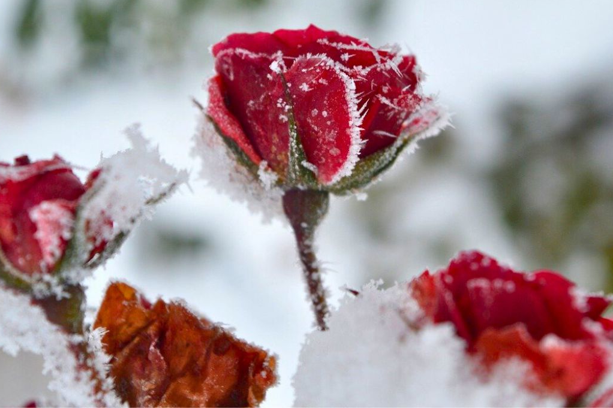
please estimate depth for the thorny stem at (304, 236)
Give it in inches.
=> approximately 6.2 in
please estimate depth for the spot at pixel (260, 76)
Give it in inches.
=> approximately 5.8 in
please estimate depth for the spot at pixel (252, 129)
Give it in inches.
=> approximately 6.0 in
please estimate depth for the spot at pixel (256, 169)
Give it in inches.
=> approximately 6.1 in
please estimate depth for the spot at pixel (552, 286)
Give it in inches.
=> approximately 4.7 in
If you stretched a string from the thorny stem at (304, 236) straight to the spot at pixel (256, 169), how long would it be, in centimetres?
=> approximately 1.2 cm
